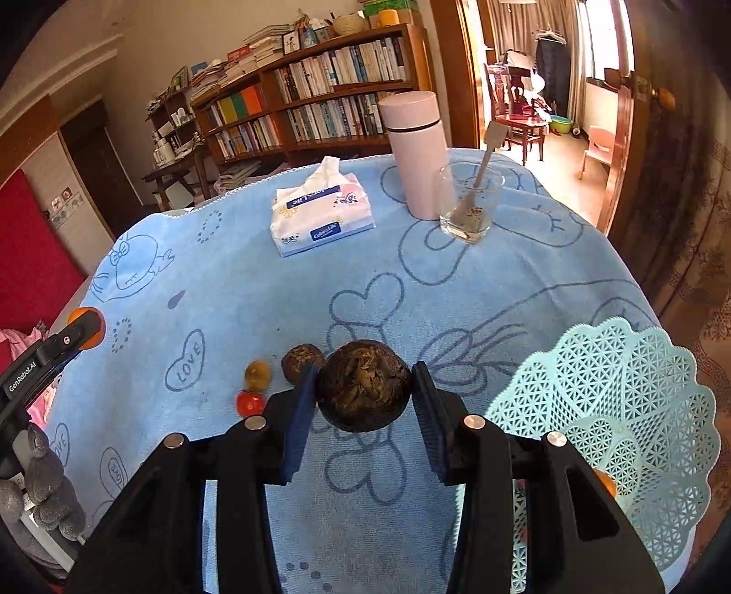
<question>Between the pink flask at (x=416, y=151) and the yellow-brown fruit at (x=258, y=375), which is nearer the lens? Answer in JSON.</question>
<answer>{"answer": "yellow-brown fruit"}</answer>
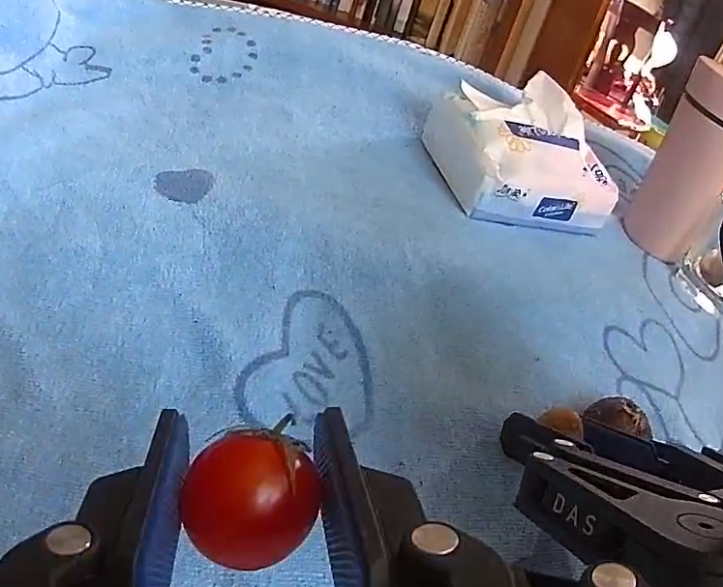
<question>Between the surface at (x=240, y=552) and the surface at (x=523, y=495), which is nearer the lens? Answer in JSON.</question>
<answer>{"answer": "surface at (x=240, y=552)"}</answer>
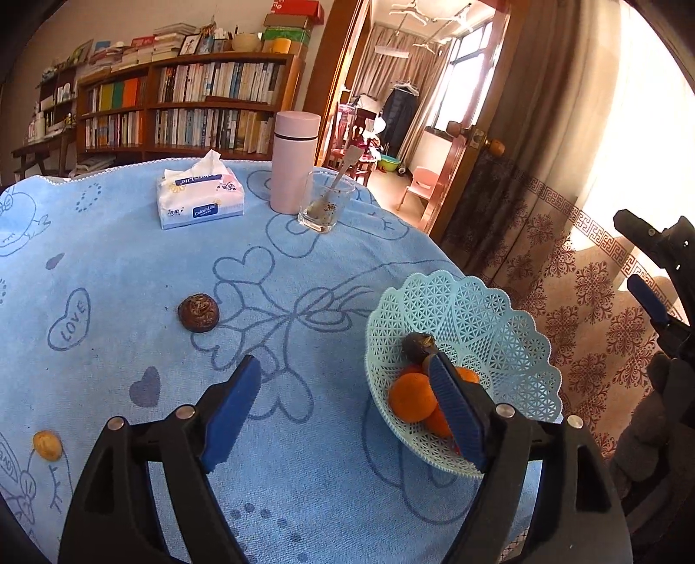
<question>Between the surface at (x=332, y=388) and the surface at (x=313, y=250), which is nearer the lens? Answer in JSON.</question>
<answer>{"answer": "surface at (x=332, y=388)"}</answer>
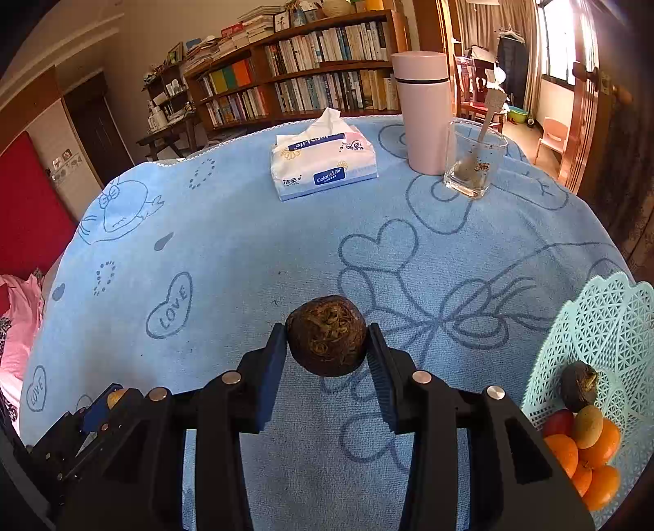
<question>Between the pink thermos at (x=421, y=110) and the dark brown rough-skinned fruit at (x=326, y=335), which is nearer the lens? Answer in JSON.</question>
<answer>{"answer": "dark brown rough-skinned fruit"}</answer>
